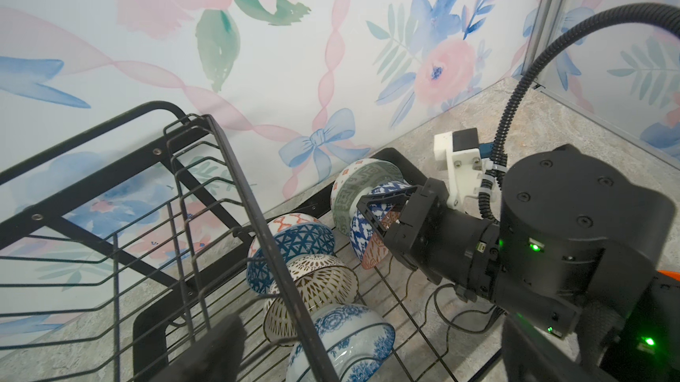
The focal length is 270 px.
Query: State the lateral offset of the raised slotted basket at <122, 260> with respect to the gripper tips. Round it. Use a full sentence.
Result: The arm's lateral step to align the jaws with the raised slotted basket at <122, 260> is 10 inches to the left.
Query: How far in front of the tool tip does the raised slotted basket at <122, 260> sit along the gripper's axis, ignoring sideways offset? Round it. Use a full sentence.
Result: The approach-axis offset between the TCP and the raised slotted basket at <122, 260> is 6 inches.
